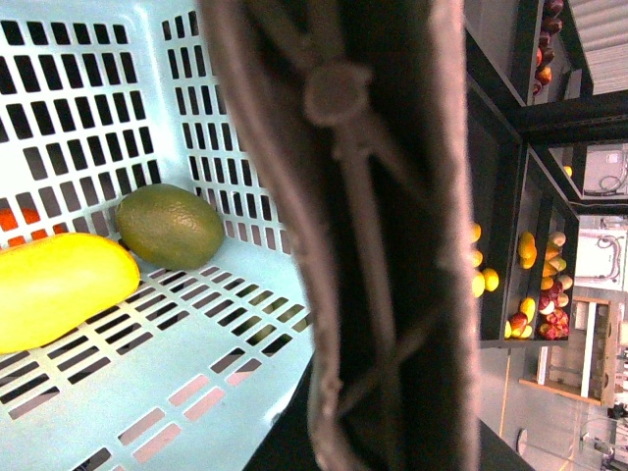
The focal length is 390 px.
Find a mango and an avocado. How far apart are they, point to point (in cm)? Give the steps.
Mango: at (59, 290), depth ≈ 22.8 cm
Avocado: at (169, 226), depth ≈ 27.8 cm
Gap across the image ≈ 6.1 cm
Depth gap = 27.8 − 22.8 = 5.0 cm
Straight-line distance = √(gap across the image² + depth gap²) = √(6.1² + 5.0²) = 7.9 cm
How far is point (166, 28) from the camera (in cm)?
28.0
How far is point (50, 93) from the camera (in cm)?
24.2
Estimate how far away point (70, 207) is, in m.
0.269
